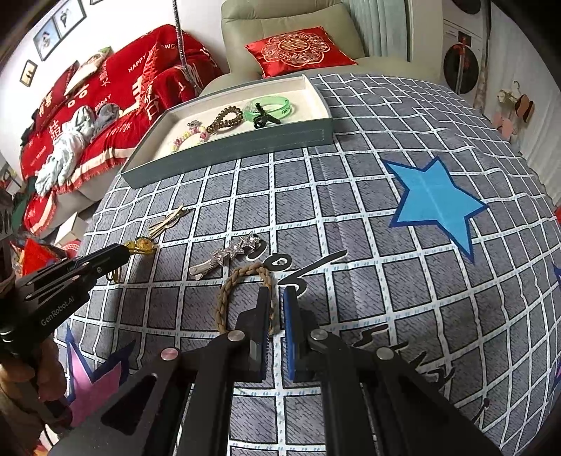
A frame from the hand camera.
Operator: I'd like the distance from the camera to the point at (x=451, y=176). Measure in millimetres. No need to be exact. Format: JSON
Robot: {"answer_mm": 172}
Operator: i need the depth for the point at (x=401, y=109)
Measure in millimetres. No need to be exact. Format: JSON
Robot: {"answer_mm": 252}
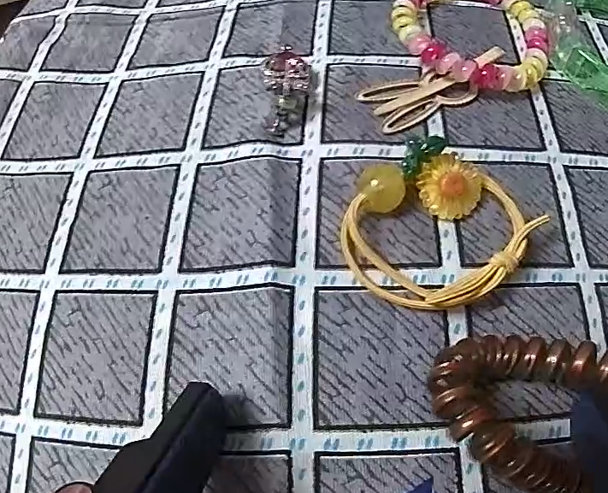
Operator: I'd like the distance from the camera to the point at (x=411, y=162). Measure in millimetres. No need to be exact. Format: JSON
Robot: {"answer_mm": 141}
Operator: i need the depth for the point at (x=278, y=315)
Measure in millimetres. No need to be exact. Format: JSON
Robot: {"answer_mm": 133}
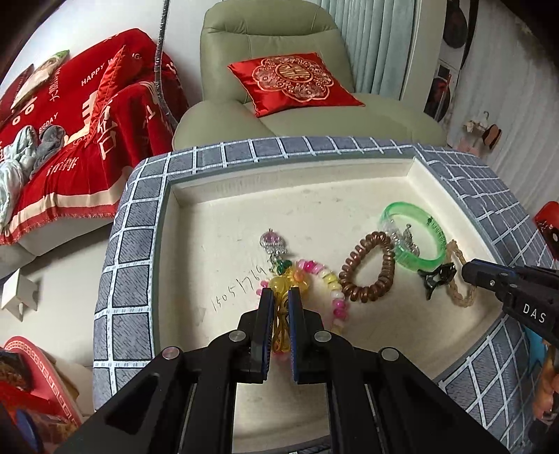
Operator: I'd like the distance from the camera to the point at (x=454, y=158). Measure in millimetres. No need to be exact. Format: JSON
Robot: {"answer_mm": 321}
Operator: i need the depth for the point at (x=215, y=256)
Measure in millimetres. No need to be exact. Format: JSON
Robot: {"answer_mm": 164}
